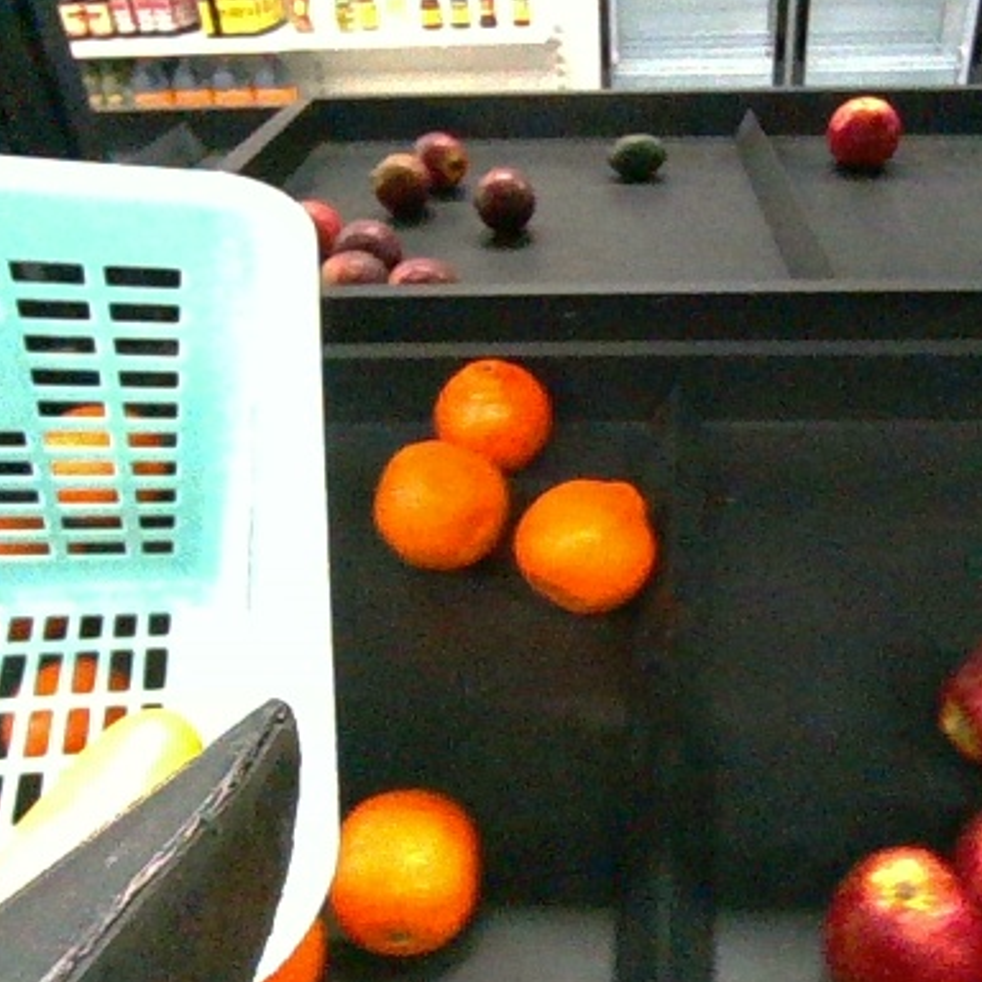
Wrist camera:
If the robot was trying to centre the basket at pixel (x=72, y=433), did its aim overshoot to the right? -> Yes.
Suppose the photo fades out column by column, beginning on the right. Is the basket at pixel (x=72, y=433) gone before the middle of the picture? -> No.
